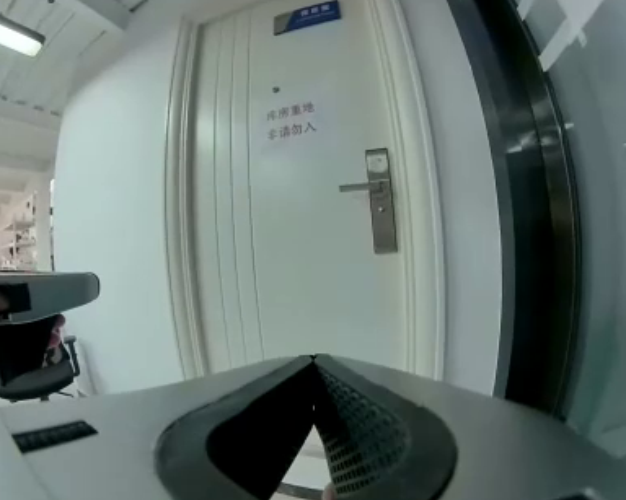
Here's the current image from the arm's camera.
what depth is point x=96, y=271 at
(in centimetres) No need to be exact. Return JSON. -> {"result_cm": 115}
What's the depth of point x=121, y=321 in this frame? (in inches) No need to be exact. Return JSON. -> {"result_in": 43}
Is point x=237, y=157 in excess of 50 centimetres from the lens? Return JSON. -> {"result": true}
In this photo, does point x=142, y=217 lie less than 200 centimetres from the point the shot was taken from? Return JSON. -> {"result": true}
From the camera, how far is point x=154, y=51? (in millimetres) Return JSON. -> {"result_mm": 962}
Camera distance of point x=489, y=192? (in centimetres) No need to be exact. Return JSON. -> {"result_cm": 63}
